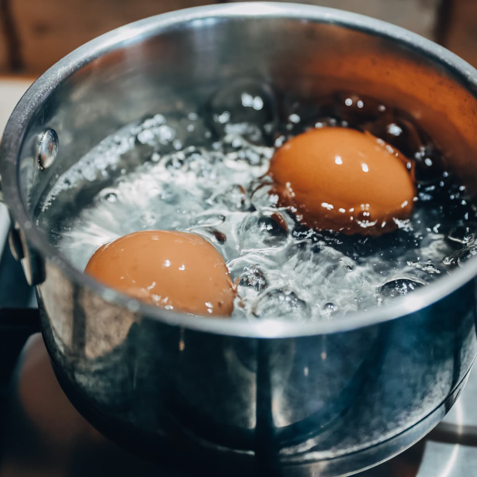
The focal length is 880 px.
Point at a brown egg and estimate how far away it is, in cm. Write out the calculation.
Pixel: (166, 272)
Endpoints: (94, 253), (233, 289)
Apparent size = sqrt((233 - 94)**2 + (289 - 253)**2) = 144 px
True size ~ 4.9 cm
Depth = focal length * true size / apparent size = 880 * 4.9 / 144 = 29.9 cm
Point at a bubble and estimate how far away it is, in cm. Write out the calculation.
Pixel: (244, 110)
Endpoints: (209, 102), (276, 117)
Apparent size = sqrt((276 - 209)**2 + (117 - 102)**2) = 69 px
True size ~ 3.2 cm
Depth = focal length * true size / apparent size = 880 * 3.2 / 69 = 40.8 cm
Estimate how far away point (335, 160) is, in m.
0.361
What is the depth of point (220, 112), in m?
0.415
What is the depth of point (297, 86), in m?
0.405
